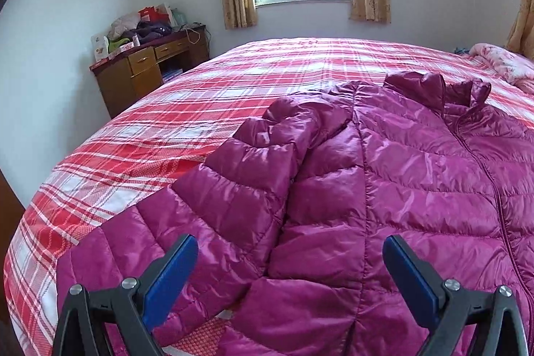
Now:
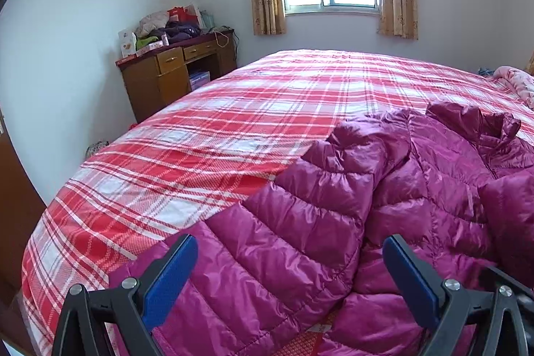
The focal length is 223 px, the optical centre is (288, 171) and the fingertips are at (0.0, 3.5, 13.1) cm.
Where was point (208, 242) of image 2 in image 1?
[134, 224]
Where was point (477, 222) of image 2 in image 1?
[438, 191]
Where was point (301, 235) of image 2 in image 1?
[217, 213]
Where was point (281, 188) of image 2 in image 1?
[208, 168]
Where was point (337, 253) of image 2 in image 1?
[244, 231]
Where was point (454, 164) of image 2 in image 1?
[409, 131]
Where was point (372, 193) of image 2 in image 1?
[293, 164]
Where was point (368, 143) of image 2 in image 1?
[298, 113]
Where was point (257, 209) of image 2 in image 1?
[182, 190]
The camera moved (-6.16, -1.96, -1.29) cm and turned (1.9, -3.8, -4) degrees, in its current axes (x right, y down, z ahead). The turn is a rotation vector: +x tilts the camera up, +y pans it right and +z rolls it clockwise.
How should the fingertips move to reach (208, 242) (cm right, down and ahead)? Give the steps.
In image 1: (134, 224)
Lens distortion: too large to triangulate
Depth ≈ 18.7 cm
Right of the camera ≈ -7.3 cm
Down from the camera ≈ 6.5 cm
From the fingertips = (right, down, depth) − fingertips = (-7.3, 6.5, 18.7) − (0.0, 3.5, 13.1) = (-7.3, 3.0, 5.6) cm
Would closing now pinch that exact spot? no
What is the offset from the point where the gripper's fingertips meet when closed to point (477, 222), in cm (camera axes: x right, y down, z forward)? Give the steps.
In image 1: (438, 191)
Lens distortion: too large to triangulate
Depth ≈ 16.3 cm
Right of the camera ≈ 19.4 cm
Down from the camera ≈ 5.2 cm
From the fingertips = (right, down, depth) − fingertips = (19.4, 5.2, 16.3) − (0.0, 3.5, 13.1) = (19.4, 1.7, 3.2) cm
Would closing now pinch that exact spot? no
